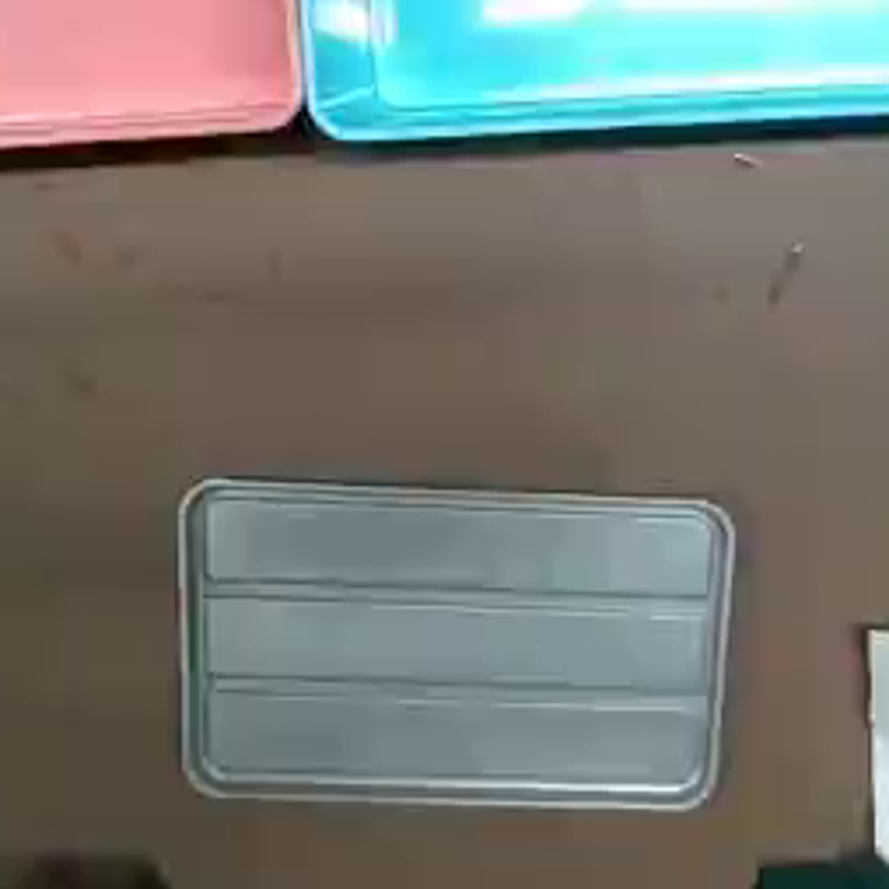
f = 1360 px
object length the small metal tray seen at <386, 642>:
23.7 cm
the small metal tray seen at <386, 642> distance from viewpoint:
59.5 cm
